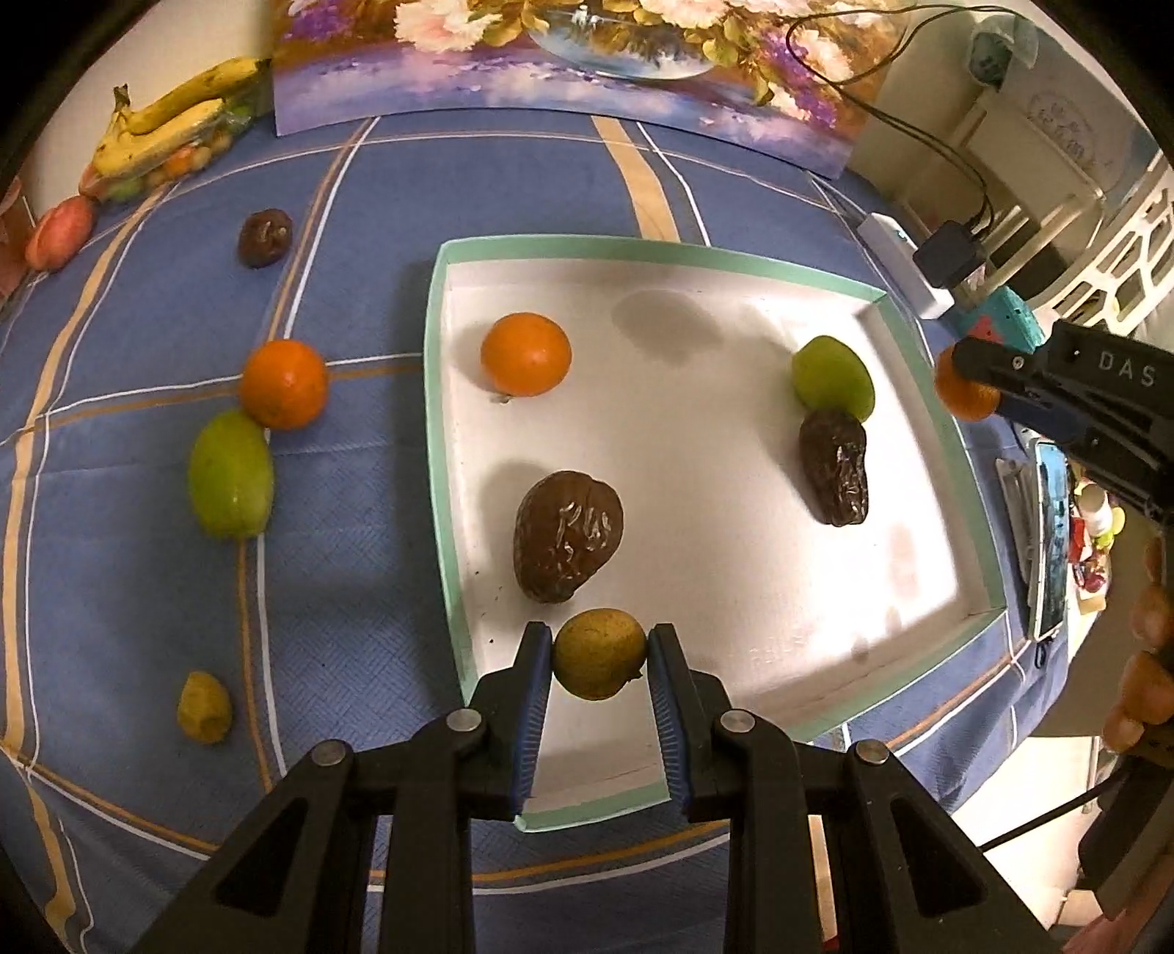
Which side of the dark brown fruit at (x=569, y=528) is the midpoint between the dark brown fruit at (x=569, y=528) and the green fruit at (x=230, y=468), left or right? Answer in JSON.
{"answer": "left"}
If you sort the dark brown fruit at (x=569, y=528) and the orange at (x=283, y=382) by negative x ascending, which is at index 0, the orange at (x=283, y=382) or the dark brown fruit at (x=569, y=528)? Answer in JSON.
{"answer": "the dark brown fruit"}
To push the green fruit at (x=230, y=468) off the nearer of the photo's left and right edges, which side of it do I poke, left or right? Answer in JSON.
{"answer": "right"}
